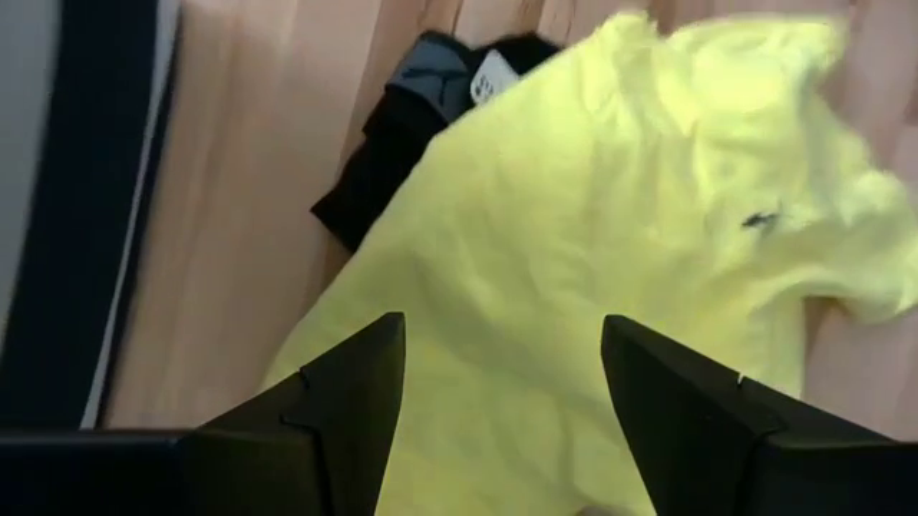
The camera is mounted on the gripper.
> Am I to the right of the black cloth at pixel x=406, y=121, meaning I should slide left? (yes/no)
Yes
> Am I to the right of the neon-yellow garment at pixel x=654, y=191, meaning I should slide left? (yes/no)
No
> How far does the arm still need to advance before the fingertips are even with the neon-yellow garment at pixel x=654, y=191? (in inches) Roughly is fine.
Approx. 4 in
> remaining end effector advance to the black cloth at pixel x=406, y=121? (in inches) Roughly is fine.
Approx. 6 in
